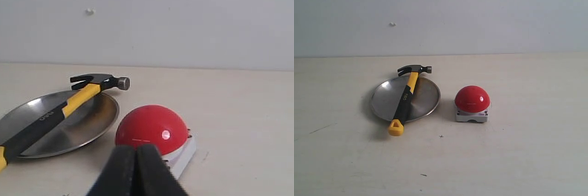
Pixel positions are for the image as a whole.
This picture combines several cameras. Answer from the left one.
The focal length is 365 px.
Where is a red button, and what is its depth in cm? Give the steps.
Pixel: (150, 127)
Edges: (124, 116), (193, 155)
Span in pixels = √((193 − 124)² + (155 − 116)²) = 79 px
True span ≈ 10.3 cm
Distance from the camera = focal length × true span ÷ span in pixels = 365 × 10.3 ÷ 79 = 47.6 cm
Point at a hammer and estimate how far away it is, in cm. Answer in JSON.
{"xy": [43, 121], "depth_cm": 55.0}
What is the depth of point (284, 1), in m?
0.624
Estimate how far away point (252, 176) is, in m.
0.435
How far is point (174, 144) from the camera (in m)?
0.439
